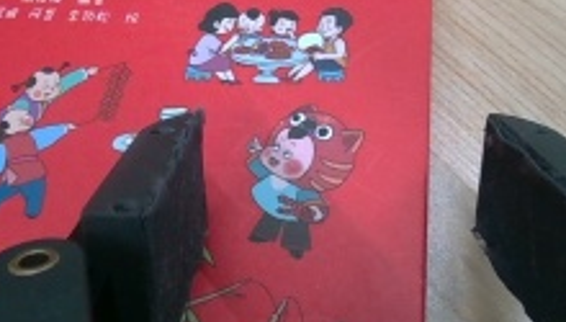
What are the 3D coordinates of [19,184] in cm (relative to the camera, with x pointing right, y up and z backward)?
(-4.9, -0.4, -10.6)

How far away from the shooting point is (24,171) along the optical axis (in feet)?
0.350

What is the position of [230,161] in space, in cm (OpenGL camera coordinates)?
(-0.9, 0.0, -10.2)

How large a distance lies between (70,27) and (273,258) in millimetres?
72

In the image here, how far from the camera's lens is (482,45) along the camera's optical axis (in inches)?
5.08

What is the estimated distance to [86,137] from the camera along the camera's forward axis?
0.108m

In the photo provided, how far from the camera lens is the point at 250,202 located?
0.324ft

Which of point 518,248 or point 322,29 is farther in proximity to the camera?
point 322,29

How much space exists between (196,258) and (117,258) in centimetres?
2.5

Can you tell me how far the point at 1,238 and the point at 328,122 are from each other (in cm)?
6.2

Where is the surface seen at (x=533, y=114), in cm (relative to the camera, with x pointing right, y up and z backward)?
(5.5, 1.0, -12.1)

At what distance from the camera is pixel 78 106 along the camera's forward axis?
0.369 ft

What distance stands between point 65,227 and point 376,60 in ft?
0.214

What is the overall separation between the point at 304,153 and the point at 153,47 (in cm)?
4.2

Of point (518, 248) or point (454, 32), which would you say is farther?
point (454, 32)

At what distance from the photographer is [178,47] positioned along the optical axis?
4.58 inches

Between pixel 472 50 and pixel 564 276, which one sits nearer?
pixel 564 276

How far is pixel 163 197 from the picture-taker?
0.234ft

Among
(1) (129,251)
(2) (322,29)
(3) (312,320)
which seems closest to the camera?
(1) (129,251)

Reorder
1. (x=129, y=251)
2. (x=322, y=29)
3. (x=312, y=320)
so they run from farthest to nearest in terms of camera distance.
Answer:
1. (x=322, y=29)
2. (x=312, y=320)
3. (x=129, y=251)

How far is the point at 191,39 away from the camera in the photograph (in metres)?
0.117

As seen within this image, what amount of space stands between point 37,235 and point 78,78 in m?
0.034

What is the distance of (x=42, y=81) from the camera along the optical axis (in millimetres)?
118
